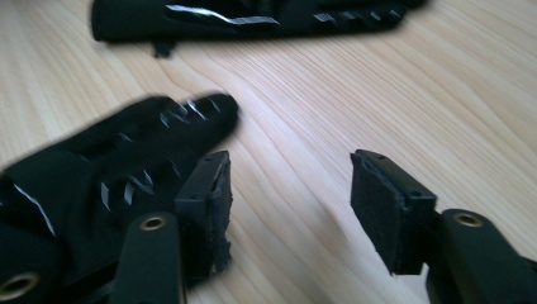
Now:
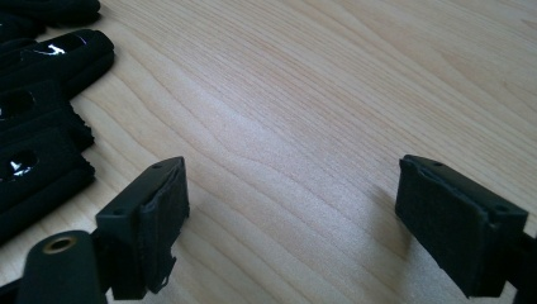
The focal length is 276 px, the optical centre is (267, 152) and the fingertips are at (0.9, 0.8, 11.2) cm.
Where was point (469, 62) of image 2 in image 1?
out of view
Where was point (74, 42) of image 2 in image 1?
[209, 107]
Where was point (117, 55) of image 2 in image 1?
[240, 117]
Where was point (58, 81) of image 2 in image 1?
[195, 149]
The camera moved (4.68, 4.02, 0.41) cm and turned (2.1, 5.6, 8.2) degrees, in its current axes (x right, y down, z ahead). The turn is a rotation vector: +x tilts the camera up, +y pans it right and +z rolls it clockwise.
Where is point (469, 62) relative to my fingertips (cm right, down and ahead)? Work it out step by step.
In image 1: out of view, so can't triangulate
Depth by eye ~ 14.3 cm
Right of the camera = (x - centre x) * depth / focal length = (469 - 267) * 14.3 / 276 = 10.5 cm
Down from the camera = (y - centre y) * depth / focal length = (62 - 152) * 14.3 / 276 = -4.7 cm
From the fingertips = (right, down, depth) - fingertips = (10.5, -4.7, 14.3) - (0.9, 0.8, 11.2) = (9.6, -5.5, 3.1) cm
Would closing now pinch that exact spot? no
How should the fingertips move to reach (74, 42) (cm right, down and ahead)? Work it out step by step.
In image 1: (209, 107)
Lens distortion: small
With the camera's turn undone = (209, 107) rotated by (-2.1, -5.6, -8.2) degrees = (175, 127)
Shift in x = 175 - 74 = 101 px
Pixels from centre = 175 - 267 = -92 px
Depth = (focal length * move right - pixels from centre * move ahead) / shift = (276 * 4.68 - (-92) * 0.41) / 101 = (1291.68 - (-37.72)) / 101 = 1329.4 / 101 = 13.2 cm
Right of the camera ~ -9.4 cm
Down from the camera ~ -5.3 cm
From the fingertips = (right, down, depth) - fingertips = (-9.4, -5.3, 13.2) - (0.9, 0.8, 11.2) = (-10.3, -6.1, 2.0) cm
Would closing now pinch that exact spot? no
